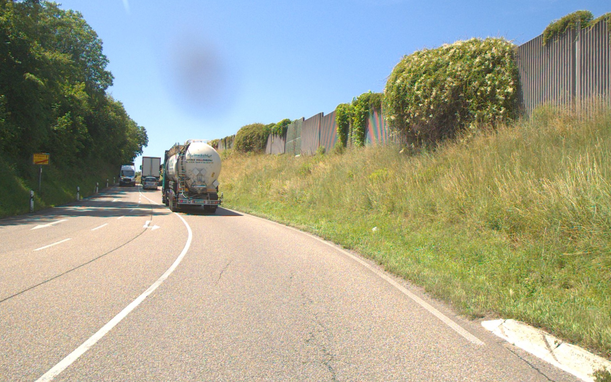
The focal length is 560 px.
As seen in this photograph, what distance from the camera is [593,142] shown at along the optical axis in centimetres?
1238

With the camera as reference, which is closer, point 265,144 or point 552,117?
point 552,117

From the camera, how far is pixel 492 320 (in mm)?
6295

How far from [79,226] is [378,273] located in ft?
45.2

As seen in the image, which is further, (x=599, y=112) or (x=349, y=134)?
(x=349, y=134)

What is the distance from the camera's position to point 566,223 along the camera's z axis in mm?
9918

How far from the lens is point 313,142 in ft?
157

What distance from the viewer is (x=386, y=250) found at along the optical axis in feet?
40.7

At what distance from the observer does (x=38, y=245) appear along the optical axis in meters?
13.8

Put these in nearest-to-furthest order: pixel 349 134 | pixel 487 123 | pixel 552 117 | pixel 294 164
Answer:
1. pixel 552 117
2. pixel 487 123
3. pixel 349 134
4. pixel 294 164

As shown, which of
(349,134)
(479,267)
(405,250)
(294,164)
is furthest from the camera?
(294,164)

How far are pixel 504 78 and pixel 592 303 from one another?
15656 mm

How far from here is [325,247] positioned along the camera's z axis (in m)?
14.2

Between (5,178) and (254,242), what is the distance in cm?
2039

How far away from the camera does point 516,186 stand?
39.5 ft

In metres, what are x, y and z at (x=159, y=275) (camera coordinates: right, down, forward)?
(-2.47, 1.36, 9.45)

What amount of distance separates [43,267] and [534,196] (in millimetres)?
9429

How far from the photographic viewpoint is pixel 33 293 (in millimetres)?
7720

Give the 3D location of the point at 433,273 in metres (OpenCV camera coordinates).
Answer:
(2.02, 1.24, 8.82)

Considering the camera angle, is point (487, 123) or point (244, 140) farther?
point (244, 140)

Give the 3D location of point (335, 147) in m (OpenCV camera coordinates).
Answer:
(2.17, -3.04, 40.78)

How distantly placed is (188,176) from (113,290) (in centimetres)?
2169

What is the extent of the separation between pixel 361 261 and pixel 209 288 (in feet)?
14.0
